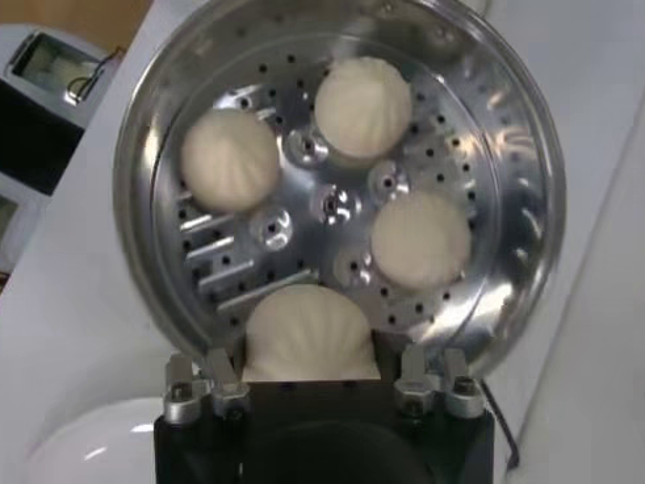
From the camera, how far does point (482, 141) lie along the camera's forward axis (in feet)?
1.194

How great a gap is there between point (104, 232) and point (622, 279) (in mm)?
615

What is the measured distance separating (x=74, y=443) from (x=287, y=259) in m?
0.306

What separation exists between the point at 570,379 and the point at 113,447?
52.1cm

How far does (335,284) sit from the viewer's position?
1.146 ft

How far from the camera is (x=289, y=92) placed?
36.6 cm

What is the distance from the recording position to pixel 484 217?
360mm

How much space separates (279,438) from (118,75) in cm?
49.5

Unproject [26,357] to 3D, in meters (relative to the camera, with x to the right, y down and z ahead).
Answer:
(-0.320, 0.124, 0.446)

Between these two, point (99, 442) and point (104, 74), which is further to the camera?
point (104, 74)

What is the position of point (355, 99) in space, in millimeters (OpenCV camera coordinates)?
(24, -106, 326)

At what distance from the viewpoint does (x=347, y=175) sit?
0.364 metres

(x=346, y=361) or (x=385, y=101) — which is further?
(x=385, y=101)

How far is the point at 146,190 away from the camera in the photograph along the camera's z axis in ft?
1.019

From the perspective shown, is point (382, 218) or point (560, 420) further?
point (560, 420)

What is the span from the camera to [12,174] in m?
0.908

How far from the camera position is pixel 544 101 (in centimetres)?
30.3

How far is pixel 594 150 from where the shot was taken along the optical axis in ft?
1.832

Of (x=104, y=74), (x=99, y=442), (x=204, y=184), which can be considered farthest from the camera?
(x=104, y=74)

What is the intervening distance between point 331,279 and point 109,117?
0.334 meters

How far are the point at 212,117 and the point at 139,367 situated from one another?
0.965 feet

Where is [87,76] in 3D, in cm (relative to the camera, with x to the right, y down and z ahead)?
(-59.7, -41.8, 106.6)

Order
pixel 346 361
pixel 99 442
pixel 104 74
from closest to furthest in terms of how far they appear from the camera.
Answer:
pixel 346 361 → pixel 99 442 → pixel 104 74
